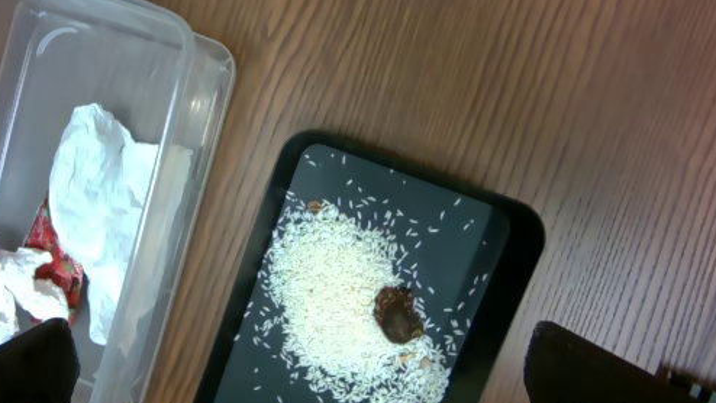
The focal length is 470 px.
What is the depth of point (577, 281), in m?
0.35
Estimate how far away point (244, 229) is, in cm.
37.6
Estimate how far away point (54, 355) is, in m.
0.09
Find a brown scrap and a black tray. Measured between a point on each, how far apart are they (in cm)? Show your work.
Brown scrap: at (397, 316), depth ≈ 35.8 cm
Black tray: at (499, 241), depth ≈ 35.1 cm
Gap in the image plane ≈ 9.5 cm
Depth gap = 35.8 - 35.1 = 0.7 cm
Distance = √(gap in the image plane² + depth gap²) = √(9.5² + 0.7²) = 9.5 cm
